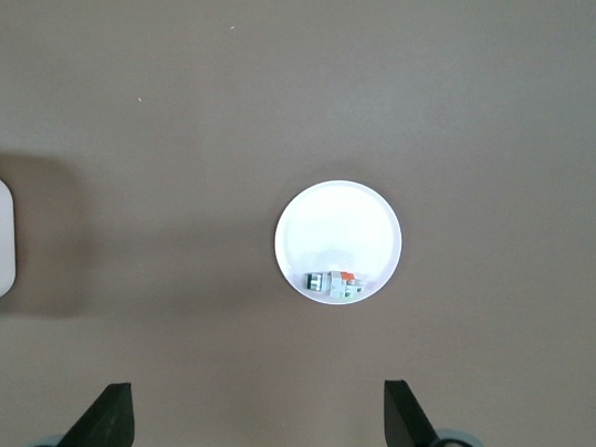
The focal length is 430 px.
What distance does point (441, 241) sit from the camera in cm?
64.1

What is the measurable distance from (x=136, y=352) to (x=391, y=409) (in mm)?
623

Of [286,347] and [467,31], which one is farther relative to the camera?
[286,347]

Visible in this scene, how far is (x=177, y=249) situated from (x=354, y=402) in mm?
371

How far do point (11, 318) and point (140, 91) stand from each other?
16.49 inches

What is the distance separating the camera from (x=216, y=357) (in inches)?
26.48

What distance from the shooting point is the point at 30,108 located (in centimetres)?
62.0

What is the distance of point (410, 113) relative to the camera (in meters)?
0.615

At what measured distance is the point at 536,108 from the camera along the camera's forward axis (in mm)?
612

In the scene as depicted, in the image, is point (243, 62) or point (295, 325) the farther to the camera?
point (295, 325)

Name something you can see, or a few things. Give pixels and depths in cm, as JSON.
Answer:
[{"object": "pink plate", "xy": [338, 228], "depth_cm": 63.5}]

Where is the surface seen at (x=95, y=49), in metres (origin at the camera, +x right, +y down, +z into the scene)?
(-0.290, -0.249, 0.607)

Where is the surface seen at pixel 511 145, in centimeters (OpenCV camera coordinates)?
(30.5, -11.1, 62.0)

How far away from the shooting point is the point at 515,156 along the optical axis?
2.041 feet

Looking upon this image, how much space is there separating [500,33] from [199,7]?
16.46 inches

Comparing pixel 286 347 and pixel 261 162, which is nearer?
pixel 261 162

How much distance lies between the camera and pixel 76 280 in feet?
2.156

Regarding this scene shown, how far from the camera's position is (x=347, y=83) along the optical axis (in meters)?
0.610
